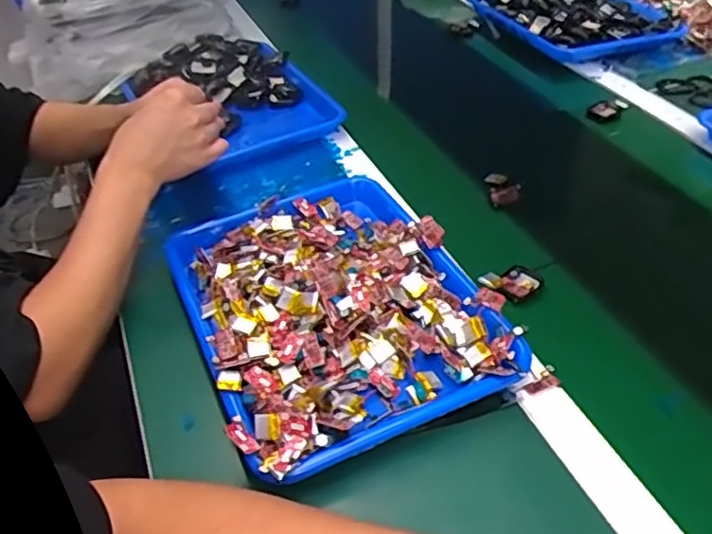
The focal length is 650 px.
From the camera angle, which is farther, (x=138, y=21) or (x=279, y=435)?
(x=138, y=21)

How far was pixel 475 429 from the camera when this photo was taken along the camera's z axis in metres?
0.541

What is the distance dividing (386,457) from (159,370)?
0.871ft

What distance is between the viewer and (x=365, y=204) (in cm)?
74.9

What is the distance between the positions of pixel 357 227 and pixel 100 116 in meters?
0.362

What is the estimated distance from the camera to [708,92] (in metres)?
0.903

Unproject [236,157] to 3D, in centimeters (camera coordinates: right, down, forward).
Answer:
(-15.4, -14.0, 83.7)

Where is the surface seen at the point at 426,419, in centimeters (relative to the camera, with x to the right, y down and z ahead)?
(5.5, 11.9, 50.9)

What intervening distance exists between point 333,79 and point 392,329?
0.914m

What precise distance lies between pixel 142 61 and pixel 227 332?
65.0 centimetres

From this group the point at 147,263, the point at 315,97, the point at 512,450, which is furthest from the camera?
the point at 315,97

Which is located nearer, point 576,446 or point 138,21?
point 576,446

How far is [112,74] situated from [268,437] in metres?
0.725

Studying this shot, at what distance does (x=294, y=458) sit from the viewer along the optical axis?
471 millimetres

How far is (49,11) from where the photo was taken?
92.9cm

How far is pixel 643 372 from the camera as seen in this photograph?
56.3 centimetres

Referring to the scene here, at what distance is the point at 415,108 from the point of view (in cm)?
143.3

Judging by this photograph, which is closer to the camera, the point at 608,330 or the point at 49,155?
the point at 608,330

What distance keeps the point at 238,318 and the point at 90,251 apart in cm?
15.7

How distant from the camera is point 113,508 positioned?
15.98 inches

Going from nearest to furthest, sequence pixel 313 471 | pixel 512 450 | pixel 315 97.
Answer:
pixel 313 471, pixel 512 450, pixel 315 97

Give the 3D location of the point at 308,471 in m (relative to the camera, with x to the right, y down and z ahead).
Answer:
(-0.035, 0.149, 0.476)

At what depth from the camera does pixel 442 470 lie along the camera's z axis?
1.784ft
